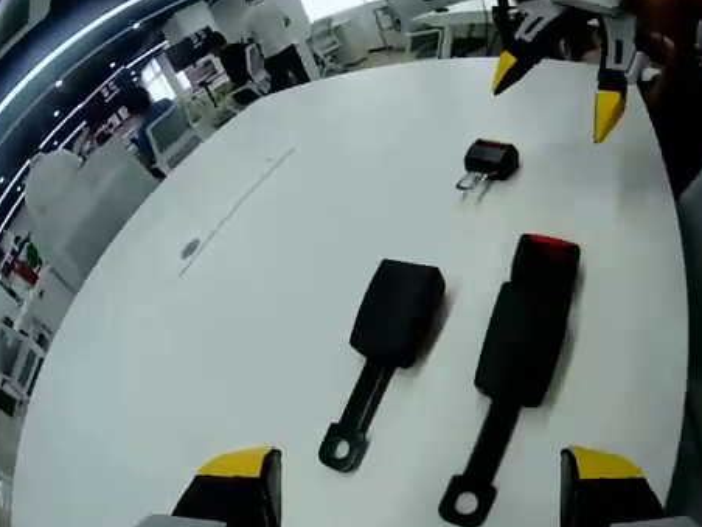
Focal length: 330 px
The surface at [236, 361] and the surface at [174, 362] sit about 0.097 meters from each other.
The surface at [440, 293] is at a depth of 0.240 meters.
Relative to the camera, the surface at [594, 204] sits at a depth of 0.249 meters.
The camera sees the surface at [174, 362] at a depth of 0.317 meters.
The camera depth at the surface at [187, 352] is 0.320 meters.
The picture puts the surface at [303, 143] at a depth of 0.537 meters.
